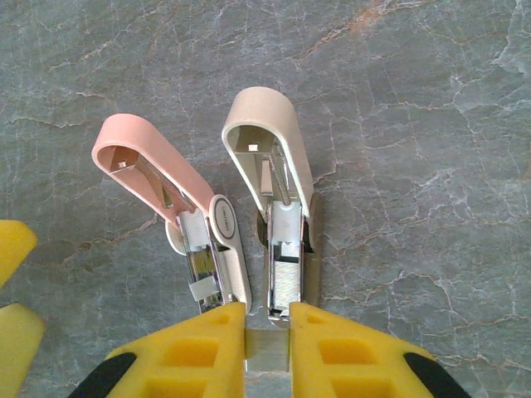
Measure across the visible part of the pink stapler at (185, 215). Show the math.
True size ≈ 10.7 cm
Edge pixels: (114, 115), (250, 306)
Apparent size = √((250 − 114)² + (306 − 115)²) = 234 px
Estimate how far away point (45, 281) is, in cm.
21.6
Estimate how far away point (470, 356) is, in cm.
13.6
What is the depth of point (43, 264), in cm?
21.7
